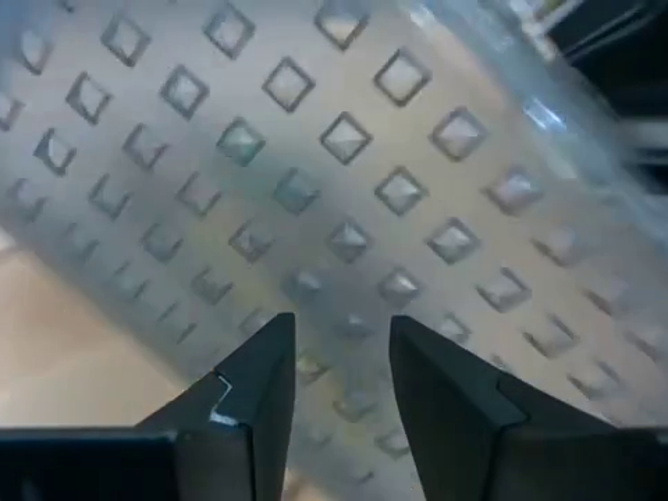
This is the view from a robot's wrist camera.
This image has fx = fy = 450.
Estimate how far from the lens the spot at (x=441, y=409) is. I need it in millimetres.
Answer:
Estimated at 77 millimetres.
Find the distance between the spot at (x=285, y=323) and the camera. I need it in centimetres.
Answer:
About 9.9 centimetres from the camera.
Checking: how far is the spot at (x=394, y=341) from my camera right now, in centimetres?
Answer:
10.1 centimetres.
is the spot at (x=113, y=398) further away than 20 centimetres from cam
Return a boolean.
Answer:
false
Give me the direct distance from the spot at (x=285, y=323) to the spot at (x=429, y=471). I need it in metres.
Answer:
I get 0.040 metres.
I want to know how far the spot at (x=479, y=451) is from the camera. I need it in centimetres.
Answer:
I'd estimate 6.5 centimetres.
